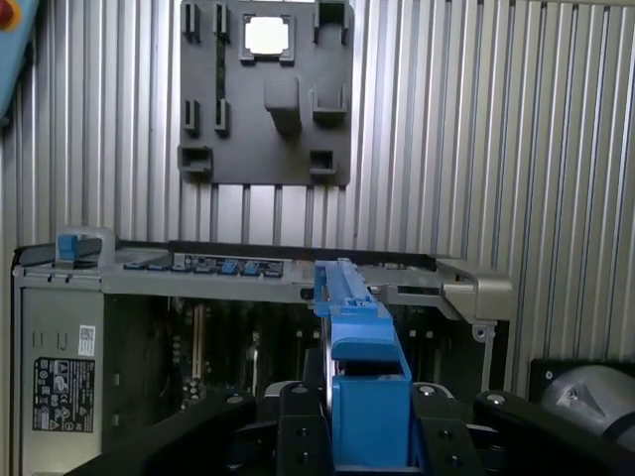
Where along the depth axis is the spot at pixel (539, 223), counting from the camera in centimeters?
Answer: 50.4 centimeters.
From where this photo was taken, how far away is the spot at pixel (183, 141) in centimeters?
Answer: 46.7 centimeters.
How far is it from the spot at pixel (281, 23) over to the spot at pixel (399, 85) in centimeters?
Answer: 16.3 centimeters.
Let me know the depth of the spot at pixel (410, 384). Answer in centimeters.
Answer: 10.9 centimeters.
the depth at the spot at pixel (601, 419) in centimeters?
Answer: 44.6 centimeters.
